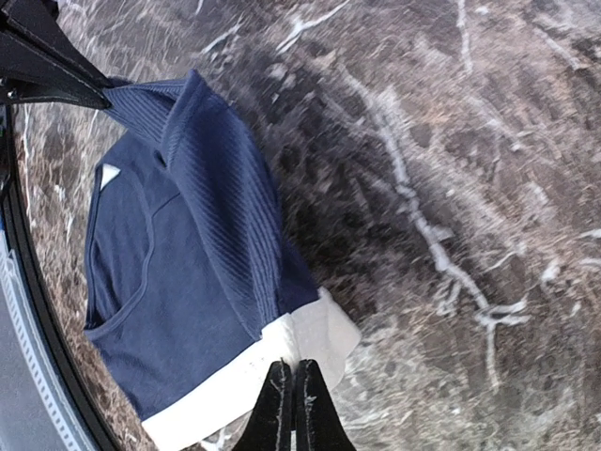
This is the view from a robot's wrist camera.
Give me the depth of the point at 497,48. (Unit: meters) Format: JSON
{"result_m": 0.164}

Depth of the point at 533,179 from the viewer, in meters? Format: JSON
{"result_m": 0.153}

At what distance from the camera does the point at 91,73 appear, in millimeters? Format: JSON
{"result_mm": 129}

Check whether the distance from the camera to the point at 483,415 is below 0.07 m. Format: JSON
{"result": false}

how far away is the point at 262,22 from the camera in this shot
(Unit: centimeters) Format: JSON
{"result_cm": 22.3}

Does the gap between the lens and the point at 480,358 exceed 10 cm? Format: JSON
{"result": true}

